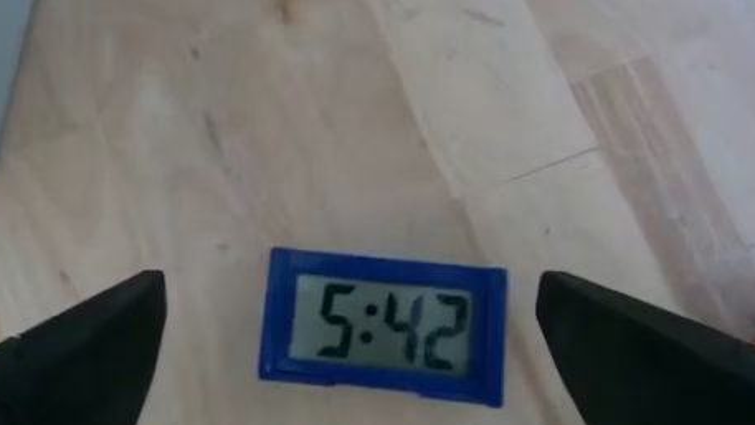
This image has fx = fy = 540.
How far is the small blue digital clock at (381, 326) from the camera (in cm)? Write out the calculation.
Physical span ≈ 6.2 cm
Opposite edges: (263, 315), (503, 338)
Apparent span = √((503 − 263)² + (338 − 315)²) = 241 px
Distance = focal length × physical span / apparent span = 540 × 6.2 / 241 = 13.9 cm
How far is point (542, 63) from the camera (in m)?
0.171
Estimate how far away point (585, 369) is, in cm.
9.1
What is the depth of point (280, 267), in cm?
14.4
